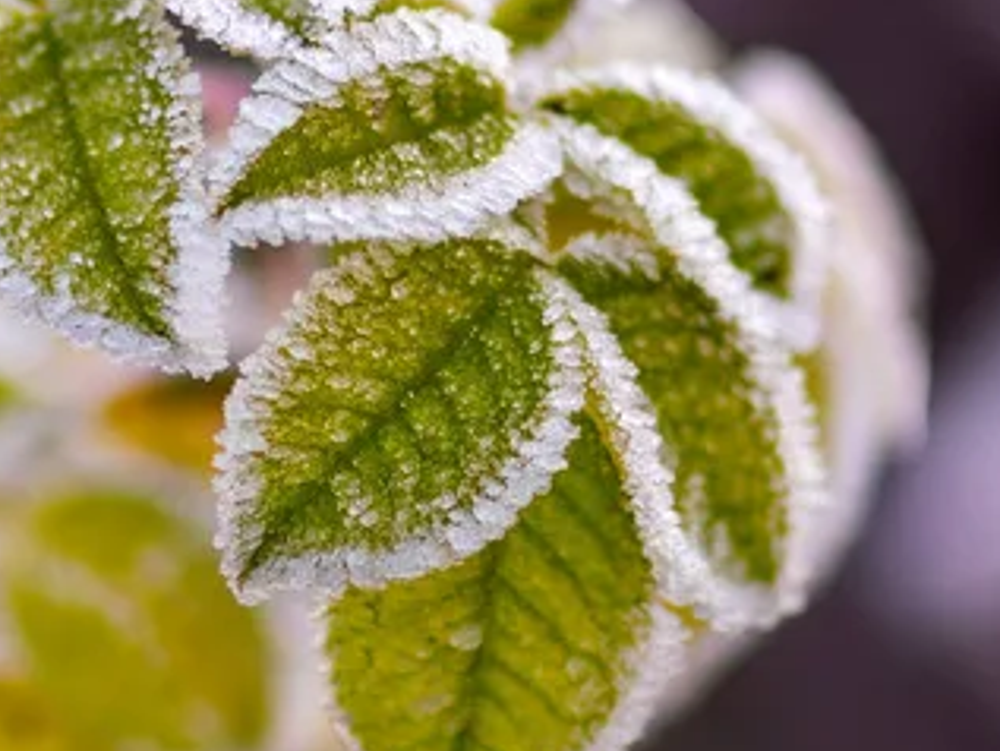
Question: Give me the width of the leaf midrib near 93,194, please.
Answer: 1 mm

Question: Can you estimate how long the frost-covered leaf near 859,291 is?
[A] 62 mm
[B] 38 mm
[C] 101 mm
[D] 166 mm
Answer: [B] 38 mm

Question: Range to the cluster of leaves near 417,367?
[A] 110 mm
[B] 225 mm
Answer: [B] 225 mm

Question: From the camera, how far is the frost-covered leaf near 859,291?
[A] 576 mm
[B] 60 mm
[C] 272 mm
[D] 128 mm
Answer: [C] 272 mm

